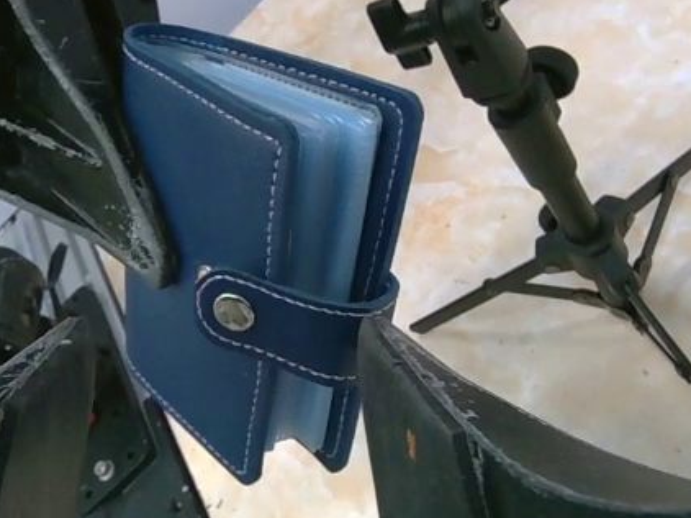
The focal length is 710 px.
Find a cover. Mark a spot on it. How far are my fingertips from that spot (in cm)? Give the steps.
Where the fingertips would meet: at (227, 332), depth ≈ 14.9 cm
Cover: at (256, 246), depth ≈ 15.5 cm
Ahead = object depth − fingertip depth = 15.5 − 14.9 = 0.6 cm
Right of the fingertips ≈ 0.6 cm
Down from the fingertips ≈ -1.8 cm
Total distance = √(ahead² + right² + down²) = √(0.6² + 0.6² + (-1.8)²) = 2.0 cm
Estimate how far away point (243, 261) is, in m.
0.161
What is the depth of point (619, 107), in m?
0.392
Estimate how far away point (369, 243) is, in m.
0.157
